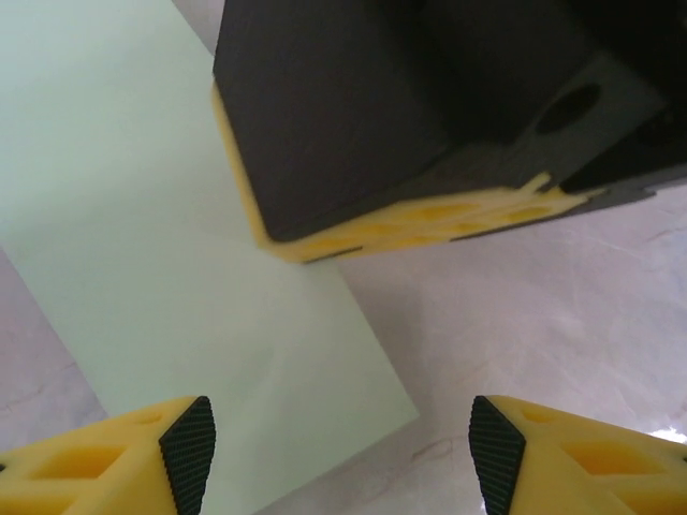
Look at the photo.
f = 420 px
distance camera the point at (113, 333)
13.9 cm.
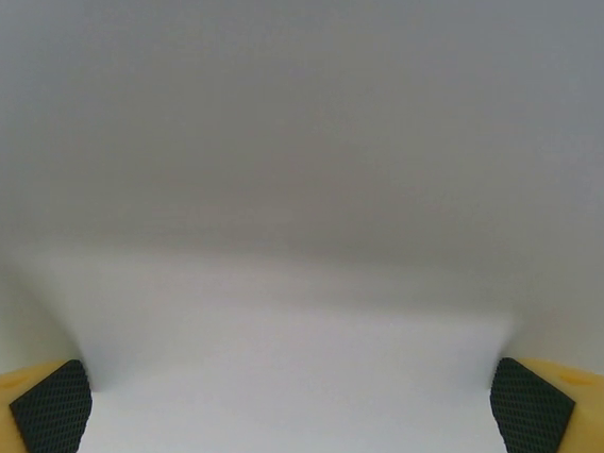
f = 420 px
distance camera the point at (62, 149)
6.9 cm.
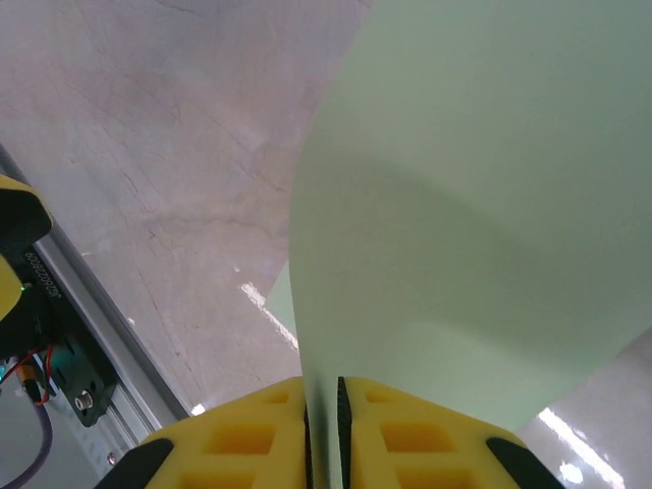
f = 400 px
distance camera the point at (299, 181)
14.8 cm.
